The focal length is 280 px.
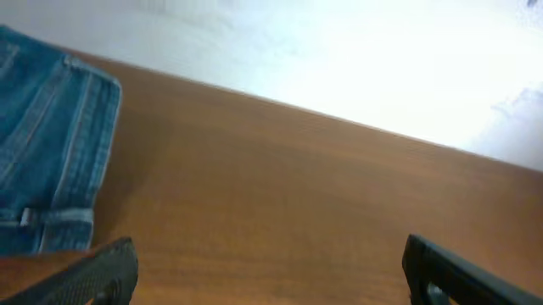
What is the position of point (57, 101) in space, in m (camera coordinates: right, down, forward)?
(-0.214, -0.052, 0.271)

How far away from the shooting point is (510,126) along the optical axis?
2.225 ft

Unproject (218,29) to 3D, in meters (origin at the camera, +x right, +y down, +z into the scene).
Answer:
(-0.103, -0.236, 0.523)

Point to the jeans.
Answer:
[42, 144]

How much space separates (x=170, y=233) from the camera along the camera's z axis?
0.320m

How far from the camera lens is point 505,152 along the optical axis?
735 mm

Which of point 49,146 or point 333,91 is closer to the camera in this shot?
point 49,146

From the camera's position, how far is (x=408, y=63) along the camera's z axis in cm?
56.9

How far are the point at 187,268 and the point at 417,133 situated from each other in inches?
24.69

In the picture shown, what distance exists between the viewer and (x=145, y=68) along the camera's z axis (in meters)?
0.565

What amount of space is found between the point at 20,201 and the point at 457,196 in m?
0.678

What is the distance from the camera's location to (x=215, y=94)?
0.572 meters

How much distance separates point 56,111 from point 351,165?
45.3cm

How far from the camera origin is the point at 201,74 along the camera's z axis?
581 millimetres

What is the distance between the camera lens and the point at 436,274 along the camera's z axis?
7.7cm

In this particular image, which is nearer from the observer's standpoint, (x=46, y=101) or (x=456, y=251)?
(x=46, y=101)

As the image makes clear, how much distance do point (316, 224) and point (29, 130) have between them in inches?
13.44

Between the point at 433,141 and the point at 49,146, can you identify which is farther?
the point at 433,141
